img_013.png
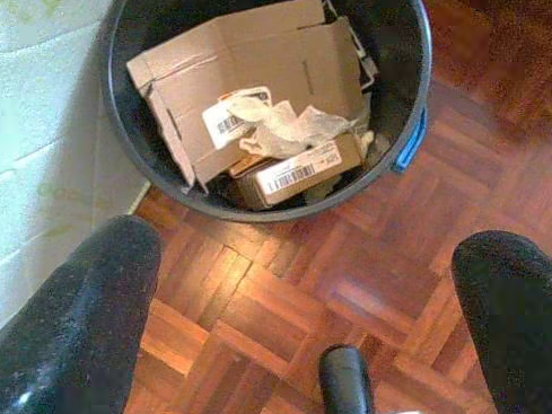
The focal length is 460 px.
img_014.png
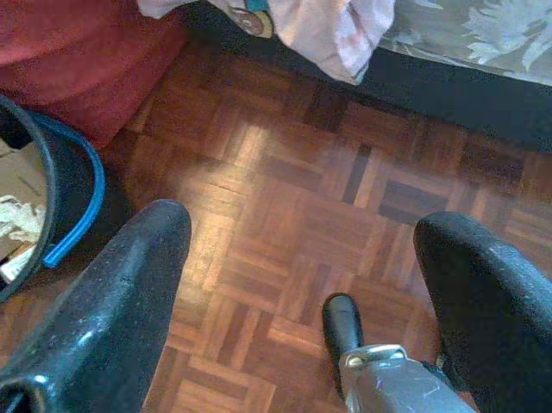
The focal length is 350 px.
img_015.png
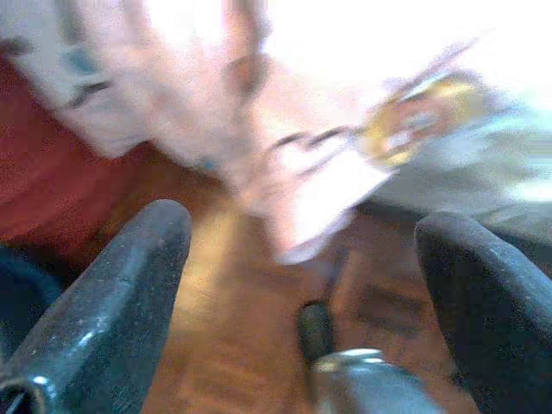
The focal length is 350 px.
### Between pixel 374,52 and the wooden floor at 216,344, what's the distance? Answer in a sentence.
The distance from pixel 374,52 to the wooden floor at 216,344 is 23.4 inches.

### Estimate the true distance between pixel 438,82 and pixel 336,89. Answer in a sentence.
A string stretched from pixel 438,82 to pixel 336,89 would measure 2.3 inches.

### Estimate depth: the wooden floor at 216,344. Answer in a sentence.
The estimated depth of the wooden floor at 216,344 from the camera is 25.6 inches.

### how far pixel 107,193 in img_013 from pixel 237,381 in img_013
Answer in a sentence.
A string stretched from pixel 107,193 in img_013 to pixel 237,381 in img_013 would measure 12.6 inches.

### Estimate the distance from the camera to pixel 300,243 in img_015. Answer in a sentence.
The distance from the camera to pixel 300,243 in img_015 is 10.5 inches.

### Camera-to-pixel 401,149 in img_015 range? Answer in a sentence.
The scene depth at pixel 401,149 in img_015 is 8.9 inches.

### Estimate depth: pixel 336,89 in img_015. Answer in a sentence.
The picture puts pixel 336,89 in img_015 at a depth of 8.3 inches.

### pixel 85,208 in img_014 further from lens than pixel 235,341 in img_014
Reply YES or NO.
NO.

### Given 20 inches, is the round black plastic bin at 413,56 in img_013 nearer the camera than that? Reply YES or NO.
YES.

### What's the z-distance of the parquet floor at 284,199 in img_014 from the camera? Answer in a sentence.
The parquet floor at 284,199 in img_014 sits 27.1 inches from the camera.

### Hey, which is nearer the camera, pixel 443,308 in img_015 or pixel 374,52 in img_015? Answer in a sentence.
From the camera's viewpoint, the closer of pixel 443,308 in img_015 and pixel 374,52 in img_015 is pixel 443,308 in img_015.

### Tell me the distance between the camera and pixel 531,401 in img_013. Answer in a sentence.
The range from the camera to pixel 531,401 in img_013 is 2.9 inches.

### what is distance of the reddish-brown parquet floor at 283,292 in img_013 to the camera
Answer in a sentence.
The scene depth at the reddish-brown parquet floor at 283,292 in img_013 is 26.0 inches.

